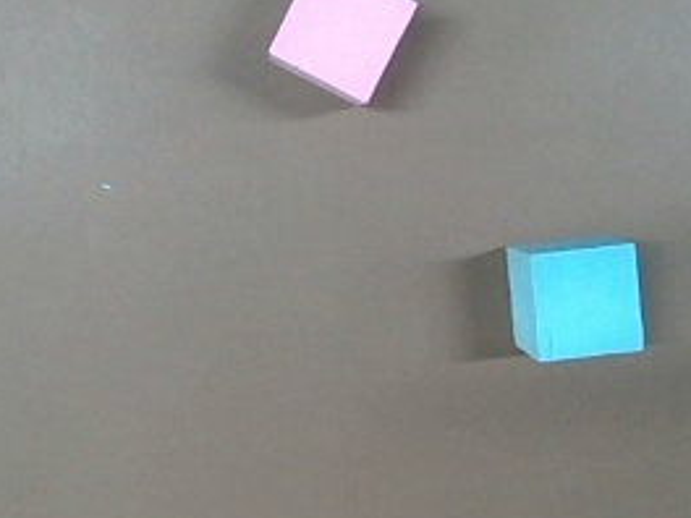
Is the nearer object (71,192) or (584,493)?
(71,192)

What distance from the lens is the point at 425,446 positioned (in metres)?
0.635

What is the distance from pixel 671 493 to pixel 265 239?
30.1 cm

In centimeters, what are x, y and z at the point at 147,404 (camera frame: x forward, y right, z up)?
(62.1, -12.3, -9.0)

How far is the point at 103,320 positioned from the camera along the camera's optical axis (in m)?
0.614

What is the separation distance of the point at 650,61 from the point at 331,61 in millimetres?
204

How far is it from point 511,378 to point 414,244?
0.103 meters

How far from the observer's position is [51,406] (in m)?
0.618

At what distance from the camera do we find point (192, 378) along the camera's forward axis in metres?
0.621

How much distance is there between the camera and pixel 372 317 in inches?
24.57

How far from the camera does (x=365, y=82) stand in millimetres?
546

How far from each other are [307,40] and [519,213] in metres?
0.174

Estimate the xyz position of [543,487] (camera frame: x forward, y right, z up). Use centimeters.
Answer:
(64.2, 12.3, -14.4)

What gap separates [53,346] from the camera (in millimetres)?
614

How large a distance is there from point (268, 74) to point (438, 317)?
18.0 cm

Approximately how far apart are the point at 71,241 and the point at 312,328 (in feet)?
0.510

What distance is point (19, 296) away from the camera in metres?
0.609

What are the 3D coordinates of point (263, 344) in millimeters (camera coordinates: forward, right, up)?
(622, -51, -52)

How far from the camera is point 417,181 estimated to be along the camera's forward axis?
61.7 cm

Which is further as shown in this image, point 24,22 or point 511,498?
point 511,498
